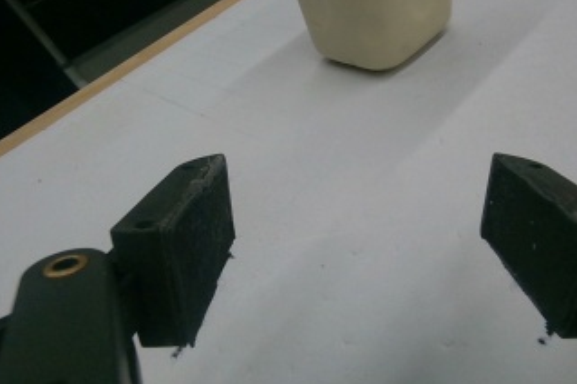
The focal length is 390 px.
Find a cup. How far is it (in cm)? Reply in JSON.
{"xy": [375, 24], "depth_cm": 22.9}
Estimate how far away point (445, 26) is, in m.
0.28
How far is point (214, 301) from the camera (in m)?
0.17
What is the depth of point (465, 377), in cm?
12.8
